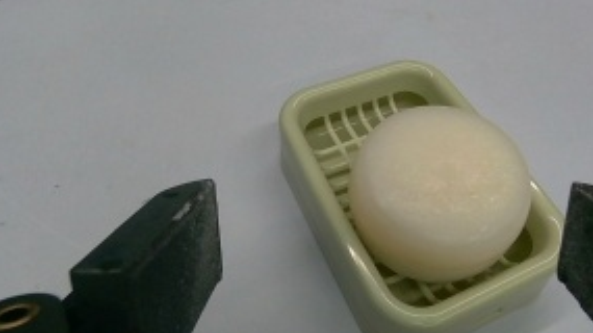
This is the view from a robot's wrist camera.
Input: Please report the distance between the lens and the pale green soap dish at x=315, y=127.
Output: 21.4 cm.
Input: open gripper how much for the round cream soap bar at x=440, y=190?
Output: 6.4 cm.
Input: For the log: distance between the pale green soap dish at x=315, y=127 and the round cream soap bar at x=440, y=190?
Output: 7.9 cm.
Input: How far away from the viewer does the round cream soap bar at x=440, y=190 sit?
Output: 15.6 cm.
